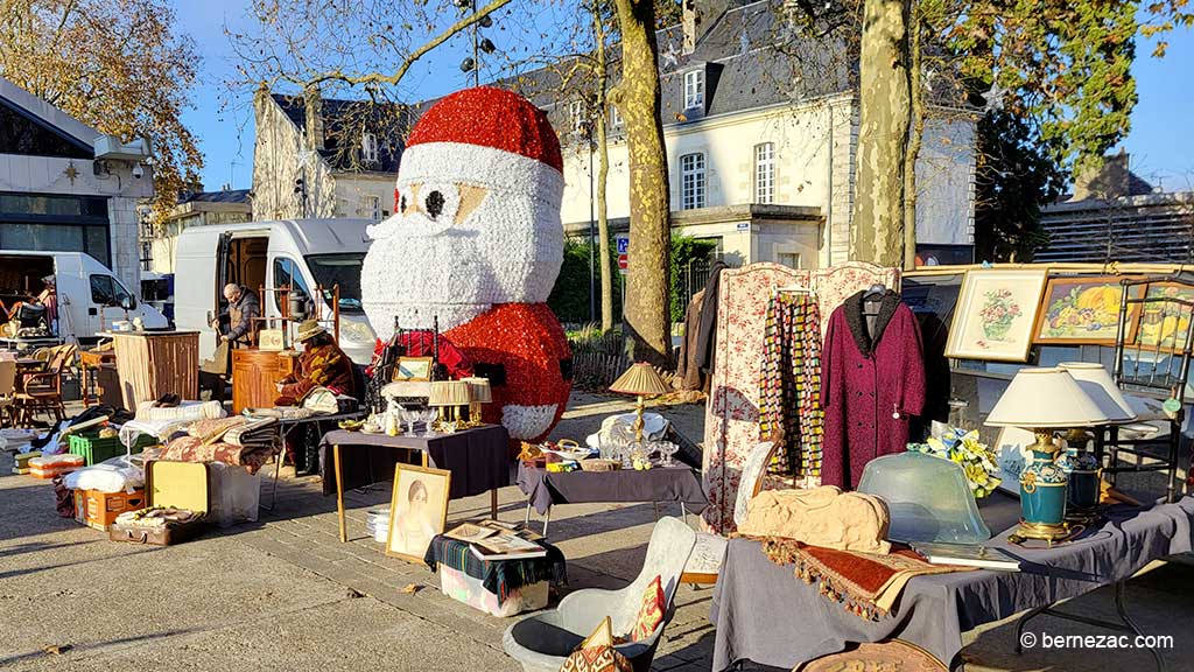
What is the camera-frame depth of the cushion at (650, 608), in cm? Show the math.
Edge pixels: (660, 575), (637, 642)
True size parallel to the image plane ~ 30.1 cm
Size in the image = sqrt((660 - 637)**2 + (642 - 575)**2) = 71 px
Focal length ~ 1000 px
Depth = focal length * true size / size in the image = 1000 * 30.1 / 71 = 423.9 cm
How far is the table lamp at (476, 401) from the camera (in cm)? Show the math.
Edge pixels: (469, 377), (481, 424)
True size parallel to the image plane ~ 35.9 cm
Size in the image = sqrt((481 - 469)**2 + (424 - 377)**2) = 49 px
Depth = focal length * true size / size in the image = 1000 * 35.9 / 49 = 732.7 cm
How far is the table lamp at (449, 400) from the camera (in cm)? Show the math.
Edge pixels: (428, 400), (470, 400)
True size parallel to the image plane ~ 29.9 cm
Size in the image = 470 - 428 = 42 px
Depth = focal length * true size / size in the image = 1000 * 29.9 / 42 = 711.9 cm
